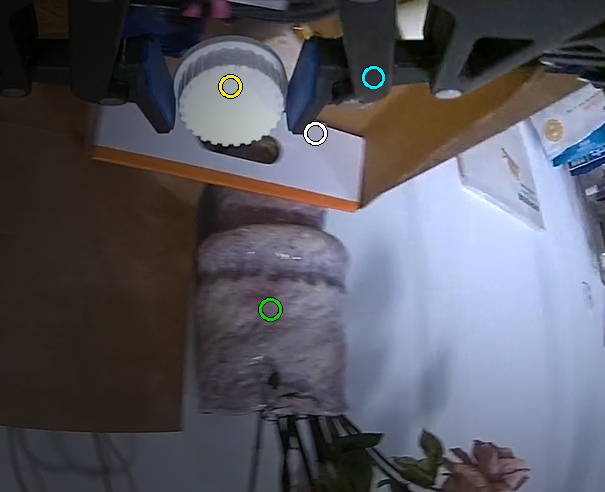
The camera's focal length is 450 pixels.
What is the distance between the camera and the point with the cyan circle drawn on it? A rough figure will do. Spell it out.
Eighty-seven millimetres.
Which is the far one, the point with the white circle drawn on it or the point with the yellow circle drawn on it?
The point with the white circle drawn on it.
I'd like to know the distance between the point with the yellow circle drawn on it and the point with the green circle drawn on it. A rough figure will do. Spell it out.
Two hundred thirty-one millimetres.
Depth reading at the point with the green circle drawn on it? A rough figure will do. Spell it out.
Three hundred thirty-three millimetres.
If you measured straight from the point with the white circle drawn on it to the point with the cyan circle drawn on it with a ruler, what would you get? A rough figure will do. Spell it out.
Two hundred ninety-six millimetres.
